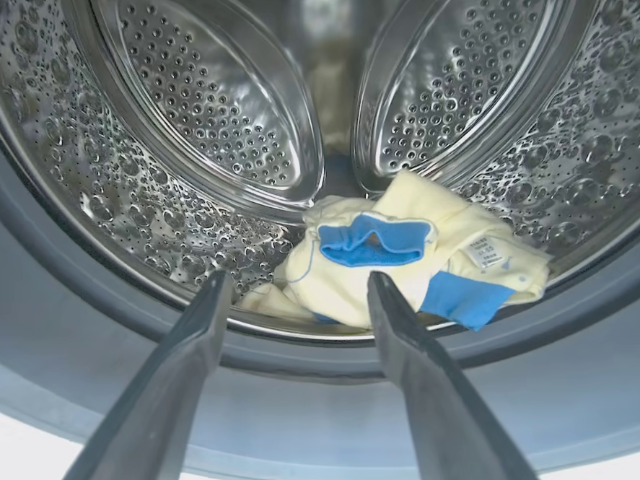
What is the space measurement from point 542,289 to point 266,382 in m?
0.160

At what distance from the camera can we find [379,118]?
419 millimetres

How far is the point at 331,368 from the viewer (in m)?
0.210

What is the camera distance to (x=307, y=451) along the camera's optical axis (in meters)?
0.176

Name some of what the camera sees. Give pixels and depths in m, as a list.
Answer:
- clothes (452, 230): 0.224 m

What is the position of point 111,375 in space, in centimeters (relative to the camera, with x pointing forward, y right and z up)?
(14.6, -8.9, -5.8)

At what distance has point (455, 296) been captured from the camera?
0.213 meters

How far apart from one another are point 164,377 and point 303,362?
5.82 inches

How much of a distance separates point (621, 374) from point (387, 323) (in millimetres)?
137

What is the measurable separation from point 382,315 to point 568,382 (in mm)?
134

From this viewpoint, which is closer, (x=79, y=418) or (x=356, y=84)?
(x=79, y=418)

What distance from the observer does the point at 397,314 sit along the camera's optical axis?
8.7 cm

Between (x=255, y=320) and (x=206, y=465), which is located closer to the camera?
(x=206, y=465)

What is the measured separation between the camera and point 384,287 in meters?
0.097

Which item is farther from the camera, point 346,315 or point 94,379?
point 346,315

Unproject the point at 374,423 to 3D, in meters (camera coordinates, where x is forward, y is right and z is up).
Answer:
(0.189, 0.029, -0.096)

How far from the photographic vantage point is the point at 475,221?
0.226m

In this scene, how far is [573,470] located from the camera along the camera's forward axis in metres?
0.150
